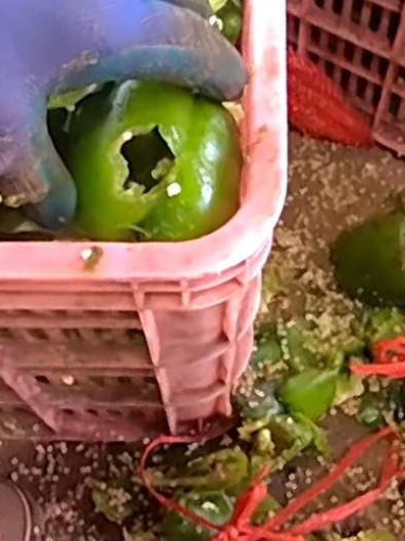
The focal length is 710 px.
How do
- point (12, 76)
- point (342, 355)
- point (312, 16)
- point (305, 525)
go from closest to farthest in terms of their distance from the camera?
point (12, 76)
point (305, 525)
point (342, 355)
point (312, 16)

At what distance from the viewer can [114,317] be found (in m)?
0.325

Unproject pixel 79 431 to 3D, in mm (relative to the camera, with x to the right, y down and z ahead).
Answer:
(-88, 116, 507)

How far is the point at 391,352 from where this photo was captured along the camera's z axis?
1.589 feet

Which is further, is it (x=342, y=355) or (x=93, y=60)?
(x=342, y=355)

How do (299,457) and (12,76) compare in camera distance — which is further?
(299,457)

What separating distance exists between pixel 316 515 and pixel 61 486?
182mm

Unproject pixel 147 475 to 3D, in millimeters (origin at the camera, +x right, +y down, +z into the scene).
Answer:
(-38, 141, 485)

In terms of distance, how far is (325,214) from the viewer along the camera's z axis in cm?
60.9

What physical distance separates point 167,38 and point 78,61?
0.032 metres

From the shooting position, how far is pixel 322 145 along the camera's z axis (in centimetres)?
63.8

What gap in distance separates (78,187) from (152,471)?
275 millimetres

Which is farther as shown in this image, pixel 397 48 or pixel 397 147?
pixel 397 147

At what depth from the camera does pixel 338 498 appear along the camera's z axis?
48.9 centimetres

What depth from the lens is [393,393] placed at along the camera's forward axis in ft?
1.715

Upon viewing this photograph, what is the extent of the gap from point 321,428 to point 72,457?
18.3 cm

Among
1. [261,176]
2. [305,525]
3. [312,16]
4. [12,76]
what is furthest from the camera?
[312,16]

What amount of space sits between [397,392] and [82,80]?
372 millimetres

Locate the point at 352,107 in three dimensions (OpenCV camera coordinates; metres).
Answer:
(0.131, -0.142, 0.621)

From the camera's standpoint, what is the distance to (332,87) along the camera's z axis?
61.8 centimetres

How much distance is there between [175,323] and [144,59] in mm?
131

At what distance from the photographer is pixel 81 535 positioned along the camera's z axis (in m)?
0.488

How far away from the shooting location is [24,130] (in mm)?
235
